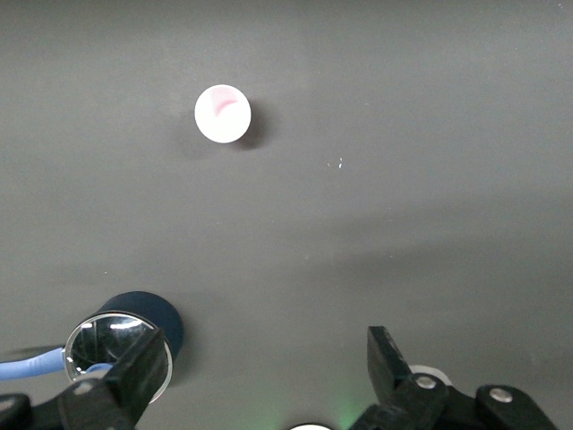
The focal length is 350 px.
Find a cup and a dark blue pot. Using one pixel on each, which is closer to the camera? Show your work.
Cup: pixel (222, 115), depth ≈ 51.4 cm
Dark blue pot: pixel (161, 322), depth ≈ 58.4 cm
Compare the depths: 51.4 < 58.4
Answer: cup
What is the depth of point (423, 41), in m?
0.53
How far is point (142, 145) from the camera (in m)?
0.56
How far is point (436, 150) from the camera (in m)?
0.57
